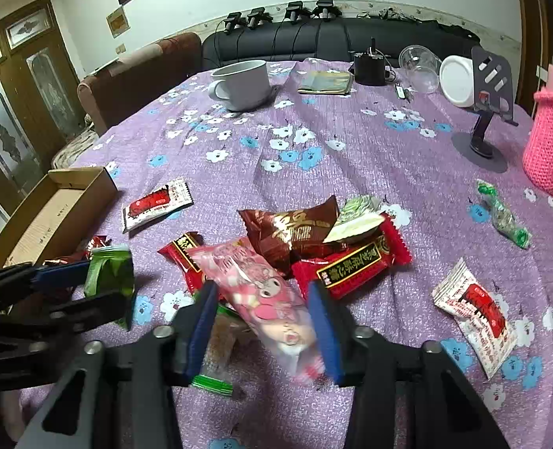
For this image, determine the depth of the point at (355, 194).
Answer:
182 mm
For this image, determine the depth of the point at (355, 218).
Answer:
135 mm
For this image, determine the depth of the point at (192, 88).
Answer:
490 mm
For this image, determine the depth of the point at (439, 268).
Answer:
132 mm
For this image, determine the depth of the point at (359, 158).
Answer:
215 mm
